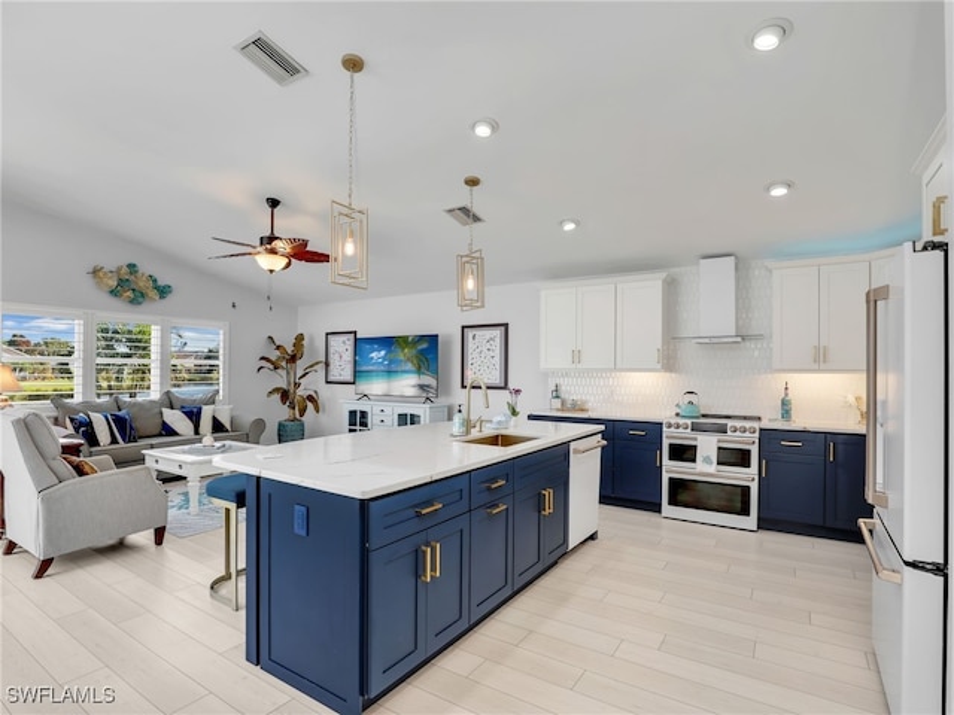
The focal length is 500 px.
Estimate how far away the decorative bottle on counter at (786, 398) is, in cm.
465.6
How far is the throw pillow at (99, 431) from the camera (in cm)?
559.4
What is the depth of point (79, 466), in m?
3.67
